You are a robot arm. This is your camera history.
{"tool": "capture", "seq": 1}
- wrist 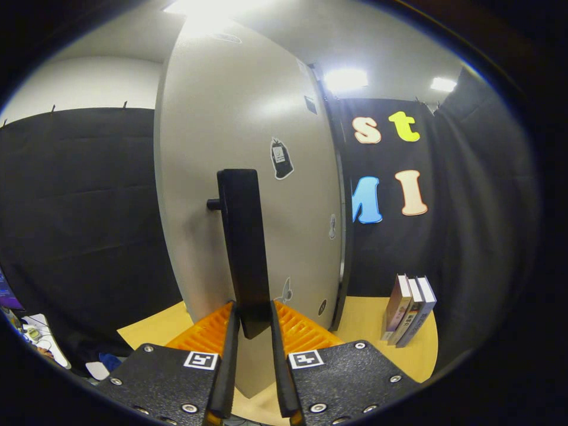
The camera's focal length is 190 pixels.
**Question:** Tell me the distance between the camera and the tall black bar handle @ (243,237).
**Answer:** about 12.1 cm

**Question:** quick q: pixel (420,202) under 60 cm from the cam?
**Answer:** no

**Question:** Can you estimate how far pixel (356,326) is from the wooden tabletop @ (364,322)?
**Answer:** about 3.6 cm

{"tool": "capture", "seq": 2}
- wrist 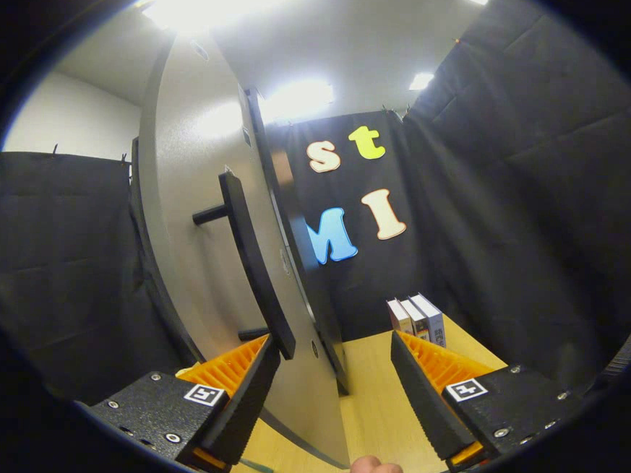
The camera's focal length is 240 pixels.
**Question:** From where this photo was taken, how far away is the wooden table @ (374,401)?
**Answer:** about 40.9 cm

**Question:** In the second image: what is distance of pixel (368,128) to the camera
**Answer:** about 137.7 cm

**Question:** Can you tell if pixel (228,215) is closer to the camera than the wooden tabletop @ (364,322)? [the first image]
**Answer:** yes

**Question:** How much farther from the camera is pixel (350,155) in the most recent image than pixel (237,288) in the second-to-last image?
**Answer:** 121.5 cm

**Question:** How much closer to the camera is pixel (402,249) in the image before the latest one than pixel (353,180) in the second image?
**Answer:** 27.0 cm

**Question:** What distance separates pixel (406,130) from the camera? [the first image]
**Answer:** about 106.2 cm

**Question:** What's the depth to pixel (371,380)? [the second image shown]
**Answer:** about 49.5 cm

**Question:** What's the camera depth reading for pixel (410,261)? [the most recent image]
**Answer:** about 117.0 cm

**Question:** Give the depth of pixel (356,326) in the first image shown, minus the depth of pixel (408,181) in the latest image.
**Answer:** -76.8 cm

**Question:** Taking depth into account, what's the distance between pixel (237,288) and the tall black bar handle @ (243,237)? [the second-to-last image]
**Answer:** about 4.0 cm

